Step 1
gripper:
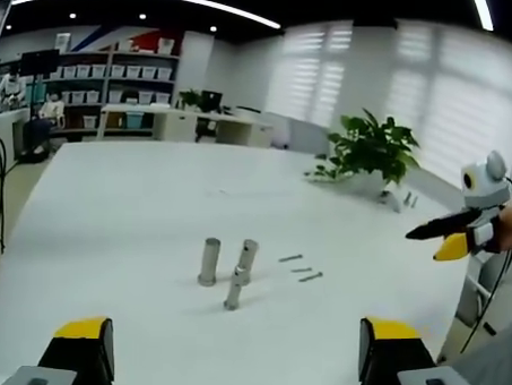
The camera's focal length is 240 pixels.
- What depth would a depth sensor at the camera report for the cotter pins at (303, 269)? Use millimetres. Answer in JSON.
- {"value_mm": 379}
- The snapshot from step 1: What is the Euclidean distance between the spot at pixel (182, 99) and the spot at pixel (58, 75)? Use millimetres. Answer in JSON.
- {"value_mm": 3055}
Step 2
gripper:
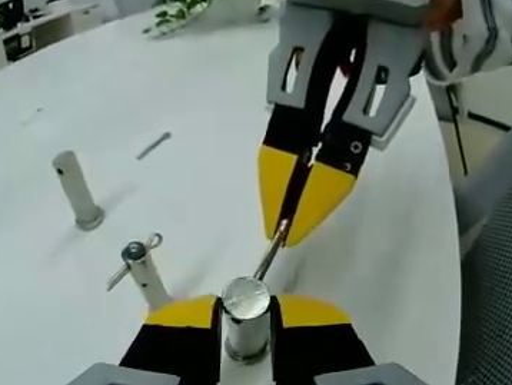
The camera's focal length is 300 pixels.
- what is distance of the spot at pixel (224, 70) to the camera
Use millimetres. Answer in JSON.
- {"value_mm": 484}
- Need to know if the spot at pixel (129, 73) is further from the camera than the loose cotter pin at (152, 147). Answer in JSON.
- {"value": true}
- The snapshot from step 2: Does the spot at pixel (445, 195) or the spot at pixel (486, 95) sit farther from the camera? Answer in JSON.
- {"value": "spot at pixel (486, 95)"}
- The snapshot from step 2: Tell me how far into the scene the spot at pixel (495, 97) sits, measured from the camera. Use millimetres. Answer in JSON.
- {"value_mm": 1855}
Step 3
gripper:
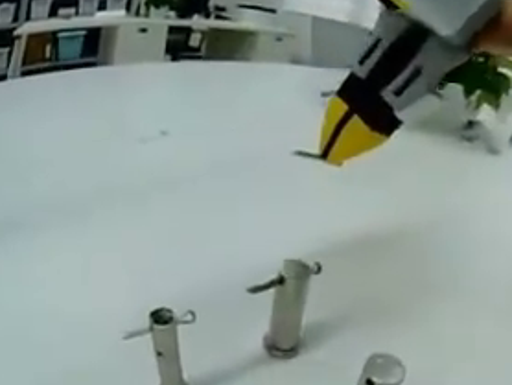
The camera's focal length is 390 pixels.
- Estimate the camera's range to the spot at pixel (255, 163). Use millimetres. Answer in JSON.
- {"value_mm": 510}
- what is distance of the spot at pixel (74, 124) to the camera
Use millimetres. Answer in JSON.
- {"value_mm": 582}
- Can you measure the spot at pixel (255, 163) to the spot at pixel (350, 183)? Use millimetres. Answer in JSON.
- {"value_mm": 128}
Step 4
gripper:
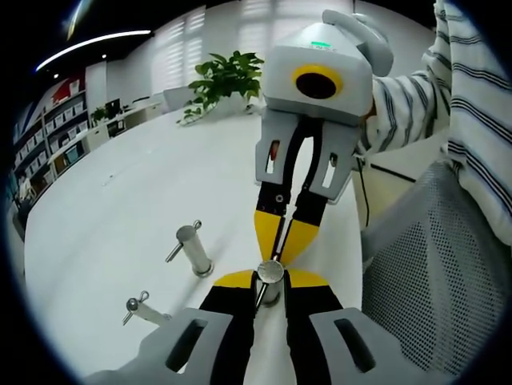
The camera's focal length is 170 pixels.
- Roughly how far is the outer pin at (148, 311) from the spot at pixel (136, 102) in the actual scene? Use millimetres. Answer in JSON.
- {"value_mm": 3876}
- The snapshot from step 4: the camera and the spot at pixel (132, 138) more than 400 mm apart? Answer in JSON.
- {"value": true}
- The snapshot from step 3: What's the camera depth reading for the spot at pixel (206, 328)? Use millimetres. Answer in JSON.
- {"value_mm": 255}
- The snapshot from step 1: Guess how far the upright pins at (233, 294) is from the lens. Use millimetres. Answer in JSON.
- {"value_mm": 260}
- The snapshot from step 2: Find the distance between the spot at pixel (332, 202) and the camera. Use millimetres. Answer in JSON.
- {"value_mm": 140}
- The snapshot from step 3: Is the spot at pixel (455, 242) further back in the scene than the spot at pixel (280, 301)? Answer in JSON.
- {"value": true}
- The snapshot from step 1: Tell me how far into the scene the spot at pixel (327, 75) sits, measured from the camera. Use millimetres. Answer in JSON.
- {"value_mm": 3069}
